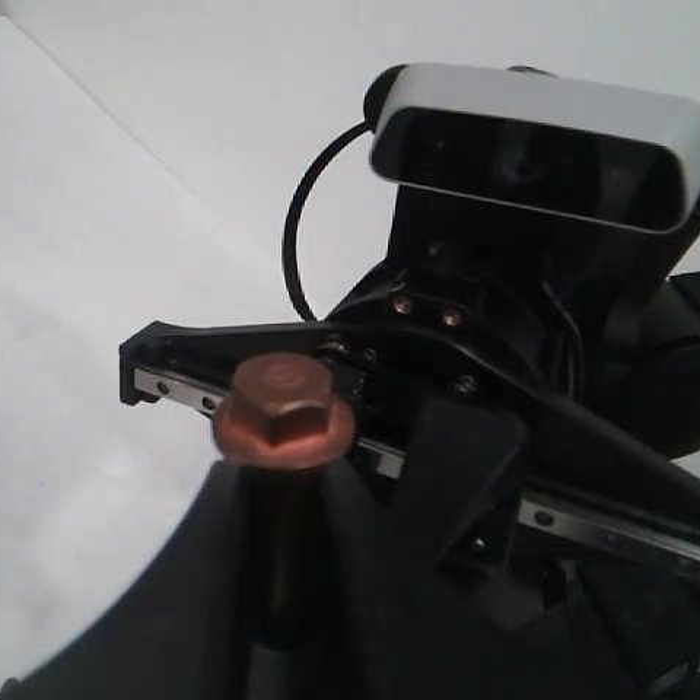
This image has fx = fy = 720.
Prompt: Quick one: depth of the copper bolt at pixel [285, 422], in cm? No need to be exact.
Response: It's 9 cm away.

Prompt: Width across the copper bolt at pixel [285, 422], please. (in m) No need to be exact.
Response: Around 0.02 m across.

